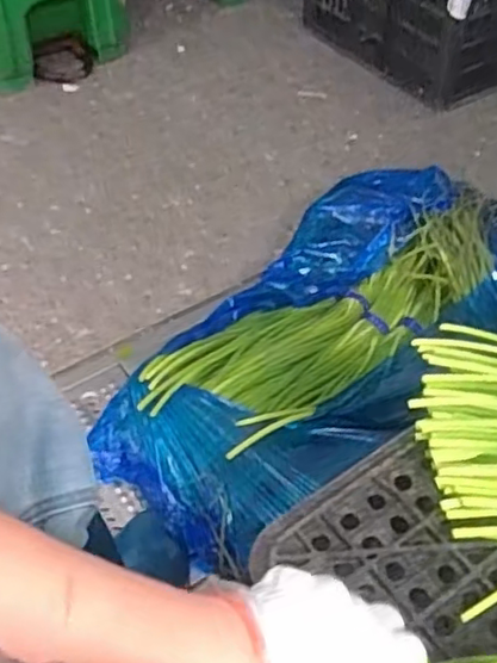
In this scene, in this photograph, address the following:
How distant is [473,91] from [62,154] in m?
0.81

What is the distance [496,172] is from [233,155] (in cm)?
48.2

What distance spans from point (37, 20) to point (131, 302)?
768 mm

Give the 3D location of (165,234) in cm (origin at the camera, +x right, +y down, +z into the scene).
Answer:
(-13.5, -15.8, 120.6)

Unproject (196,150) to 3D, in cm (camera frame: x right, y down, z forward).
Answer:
(-9.5, -32.8, 134.4)

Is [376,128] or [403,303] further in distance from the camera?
[376,128]

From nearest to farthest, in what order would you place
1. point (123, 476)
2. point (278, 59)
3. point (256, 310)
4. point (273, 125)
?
point (123, 476), point (256, 310), point (273, 125), point (278, 59)

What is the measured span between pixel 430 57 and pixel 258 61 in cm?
35.5

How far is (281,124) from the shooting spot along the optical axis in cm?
139.1

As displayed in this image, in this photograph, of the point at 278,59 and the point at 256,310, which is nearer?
the point at 256,310

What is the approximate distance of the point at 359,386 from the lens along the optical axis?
2.929 feet

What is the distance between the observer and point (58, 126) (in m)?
1.44

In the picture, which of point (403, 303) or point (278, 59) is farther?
point (278, 59)

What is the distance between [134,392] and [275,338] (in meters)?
0.20

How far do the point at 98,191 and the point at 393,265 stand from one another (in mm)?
548

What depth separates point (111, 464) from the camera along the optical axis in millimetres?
887

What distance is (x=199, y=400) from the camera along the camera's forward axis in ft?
2.85

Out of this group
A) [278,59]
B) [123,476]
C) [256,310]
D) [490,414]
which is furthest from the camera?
[278,59]

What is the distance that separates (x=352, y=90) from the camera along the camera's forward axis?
1.48m

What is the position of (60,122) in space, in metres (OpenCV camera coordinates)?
(-0.368, -0.409, 1.456)

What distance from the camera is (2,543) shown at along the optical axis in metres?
0.31

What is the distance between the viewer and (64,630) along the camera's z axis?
30.5 cm

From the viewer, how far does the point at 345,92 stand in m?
1.48
